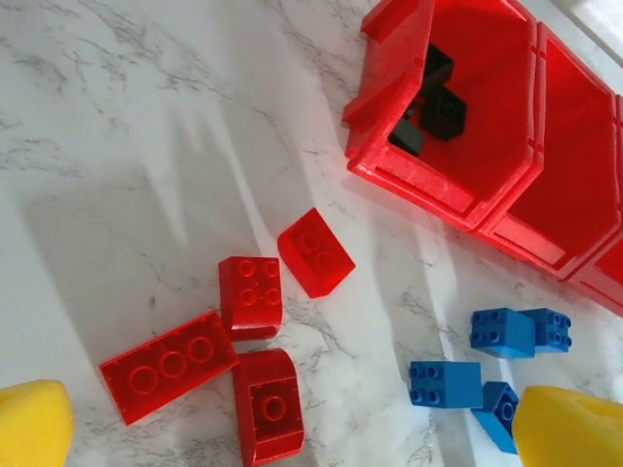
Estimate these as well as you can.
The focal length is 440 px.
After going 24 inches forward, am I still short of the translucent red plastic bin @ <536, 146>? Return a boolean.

False

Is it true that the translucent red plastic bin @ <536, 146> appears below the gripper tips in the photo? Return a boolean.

False

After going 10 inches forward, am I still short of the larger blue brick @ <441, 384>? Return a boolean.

False

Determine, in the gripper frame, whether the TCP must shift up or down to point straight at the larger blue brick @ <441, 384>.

Down

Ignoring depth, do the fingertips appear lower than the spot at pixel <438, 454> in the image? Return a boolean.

False

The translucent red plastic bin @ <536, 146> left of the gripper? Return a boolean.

False

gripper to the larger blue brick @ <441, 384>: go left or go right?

Right

